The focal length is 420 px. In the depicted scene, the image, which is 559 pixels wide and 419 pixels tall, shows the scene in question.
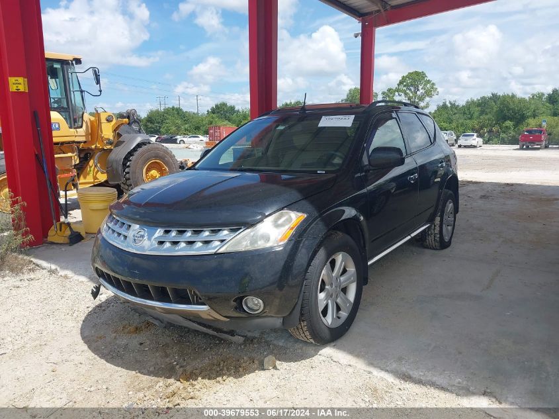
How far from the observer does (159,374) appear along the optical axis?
105 inches

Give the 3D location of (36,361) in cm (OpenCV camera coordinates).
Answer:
(-167, 105, 287)

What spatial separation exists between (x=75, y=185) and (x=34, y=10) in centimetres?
365

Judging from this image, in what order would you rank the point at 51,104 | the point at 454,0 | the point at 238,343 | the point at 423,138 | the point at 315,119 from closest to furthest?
1. the point at 238,343
2. the point at 315,119
3. the point at 423,138
4. the point at 51,104
5. the point at 454,0

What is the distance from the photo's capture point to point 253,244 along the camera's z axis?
2428mm

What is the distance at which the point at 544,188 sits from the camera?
10.7m

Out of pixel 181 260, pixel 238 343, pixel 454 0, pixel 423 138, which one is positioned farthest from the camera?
pixel 454 0

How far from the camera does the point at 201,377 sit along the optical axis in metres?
2.61

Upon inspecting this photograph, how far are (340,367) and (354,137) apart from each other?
178 cm

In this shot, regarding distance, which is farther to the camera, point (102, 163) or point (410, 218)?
point (102, 163)

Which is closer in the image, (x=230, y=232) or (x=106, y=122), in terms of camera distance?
(x=230, y=232)

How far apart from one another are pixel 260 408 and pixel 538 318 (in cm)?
241

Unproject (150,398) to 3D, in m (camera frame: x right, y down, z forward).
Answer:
(-0.75, 1.10, 2.44)

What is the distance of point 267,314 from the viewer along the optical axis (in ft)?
8.11

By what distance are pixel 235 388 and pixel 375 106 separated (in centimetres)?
273

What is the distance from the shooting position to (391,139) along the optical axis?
389cm

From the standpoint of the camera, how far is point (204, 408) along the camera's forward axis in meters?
2.34

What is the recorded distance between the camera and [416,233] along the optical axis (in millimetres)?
4371

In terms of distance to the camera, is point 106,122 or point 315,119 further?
point 106,122

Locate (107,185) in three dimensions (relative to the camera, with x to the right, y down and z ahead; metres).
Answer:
(-3.92, -0.54, 9.51)

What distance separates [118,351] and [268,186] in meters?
1.58

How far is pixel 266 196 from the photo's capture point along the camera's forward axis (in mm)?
2688

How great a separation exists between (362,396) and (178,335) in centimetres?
144
